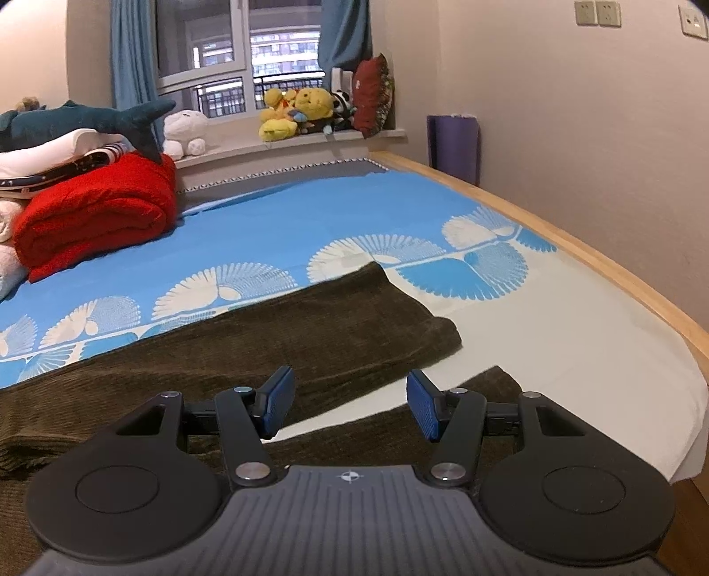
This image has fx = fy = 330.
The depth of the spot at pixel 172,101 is 75.4 cm.
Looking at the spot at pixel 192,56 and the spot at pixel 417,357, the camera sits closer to the spot at pixel 417,357.
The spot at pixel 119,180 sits 72.0 cm from the camera.
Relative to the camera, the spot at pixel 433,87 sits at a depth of 126.9 cm.
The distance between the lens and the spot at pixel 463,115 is 116.6 cm.
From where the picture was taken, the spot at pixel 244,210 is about 95.2 cm away.
